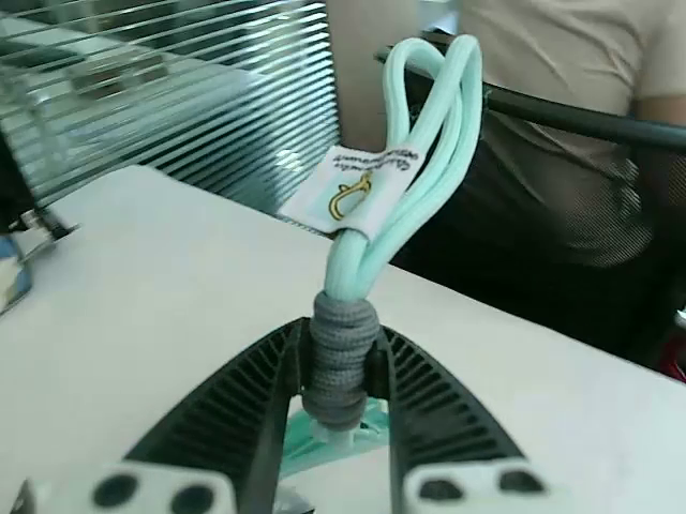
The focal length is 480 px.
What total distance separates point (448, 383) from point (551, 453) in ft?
1.259

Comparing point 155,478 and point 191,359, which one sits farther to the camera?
point 191,359

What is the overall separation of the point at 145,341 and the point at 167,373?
5.1 cm

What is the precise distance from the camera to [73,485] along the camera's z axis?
0.073m

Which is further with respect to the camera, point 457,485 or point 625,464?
point 625,464

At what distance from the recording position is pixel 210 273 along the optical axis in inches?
22.66

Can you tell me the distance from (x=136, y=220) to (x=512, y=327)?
19.54 inches

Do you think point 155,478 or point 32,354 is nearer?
point 155,478

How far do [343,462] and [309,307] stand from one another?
0.593 ft

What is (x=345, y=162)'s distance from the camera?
0.151 metres

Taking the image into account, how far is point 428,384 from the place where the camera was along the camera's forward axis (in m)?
0.106

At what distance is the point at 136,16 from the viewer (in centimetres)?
85.4

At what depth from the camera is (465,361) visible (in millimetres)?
496

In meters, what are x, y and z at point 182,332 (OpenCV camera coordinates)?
(-0.178, 0.078, 0.505)

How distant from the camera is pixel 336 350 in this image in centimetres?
12.6

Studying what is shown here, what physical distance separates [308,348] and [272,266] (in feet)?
1.551

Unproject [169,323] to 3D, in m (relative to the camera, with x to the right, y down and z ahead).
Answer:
(-0.195, 0.071, 0.514)

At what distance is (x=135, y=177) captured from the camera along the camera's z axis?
2.387 ft

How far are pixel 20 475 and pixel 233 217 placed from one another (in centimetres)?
37.3

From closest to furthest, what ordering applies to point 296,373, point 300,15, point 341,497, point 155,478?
point 155,478, point 296,373, point 341,497, point 300,15

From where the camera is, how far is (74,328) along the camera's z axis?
0.505 metres

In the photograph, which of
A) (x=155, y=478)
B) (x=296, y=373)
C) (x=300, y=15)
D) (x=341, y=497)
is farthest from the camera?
(x=300, y=15)

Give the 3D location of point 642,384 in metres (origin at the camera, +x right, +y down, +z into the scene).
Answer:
(0.291, 0.129, 0.488)
